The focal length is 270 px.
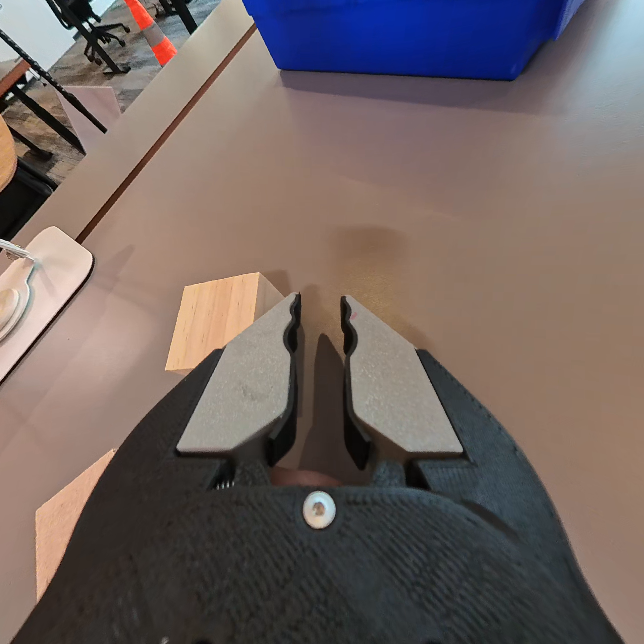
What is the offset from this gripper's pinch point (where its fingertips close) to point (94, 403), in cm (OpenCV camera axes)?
(-18.3, 8.0, 6.6)

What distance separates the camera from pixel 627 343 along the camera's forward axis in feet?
0.40

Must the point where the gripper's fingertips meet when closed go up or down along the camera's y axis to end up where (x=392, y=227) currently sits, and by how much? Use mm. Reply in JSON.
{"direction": "up", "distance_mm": 51}

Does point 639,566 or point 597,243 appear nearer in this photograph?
point 639,566

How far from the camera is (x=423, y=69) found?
22.9cm

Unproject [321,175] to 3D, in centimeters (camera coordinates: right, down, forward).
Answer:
(0.0, -12.5, 23.2)

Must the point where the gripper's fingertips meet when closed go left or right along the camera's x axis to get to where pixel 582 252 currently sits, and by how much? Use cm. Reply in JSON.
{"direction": "right", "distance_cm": 13.8}

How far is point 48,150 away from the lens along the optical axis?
2869 mm

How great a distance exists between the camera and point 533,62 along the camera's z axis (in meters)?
0.20

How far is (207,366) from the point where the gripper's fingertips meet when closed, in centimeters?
8.1

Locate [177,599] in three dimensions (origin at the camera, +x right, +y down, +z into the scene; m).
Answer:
(-0.021, 0.041, 0.040)

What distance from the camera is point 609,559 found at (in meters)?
0.10

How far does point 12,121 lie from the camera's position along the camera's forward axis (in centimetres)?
358.0

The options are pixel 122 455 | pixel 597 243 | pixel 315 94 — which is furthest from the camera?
pixel 315 94

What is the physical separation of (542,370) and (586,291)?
47 millimetres

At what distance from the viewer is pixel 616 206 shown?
146mm

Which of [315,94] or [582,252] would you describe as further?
[315,94]

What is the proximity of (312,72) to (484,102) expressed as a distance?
0.647 feet

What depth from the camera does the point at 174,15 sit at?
3.23 meters

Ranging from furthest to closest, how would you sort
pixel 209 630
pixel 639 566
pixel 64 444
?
1. pixel 64 444
2. pixel 639 566
3. pixel 209 630

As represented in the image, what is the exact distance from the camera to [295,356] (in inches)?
6.92

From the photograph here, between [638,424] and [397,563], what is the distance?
137mm

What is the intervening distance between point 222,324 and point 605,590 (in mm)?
187

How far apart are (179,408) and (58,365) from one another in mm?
274

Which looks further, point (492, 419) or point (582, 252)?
point (582, 252)

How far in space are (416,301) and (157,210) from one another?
0.29 m

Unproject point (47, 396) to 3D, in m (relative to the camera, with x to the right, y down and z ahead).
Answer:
(-0.244, 0.067, 0.241)
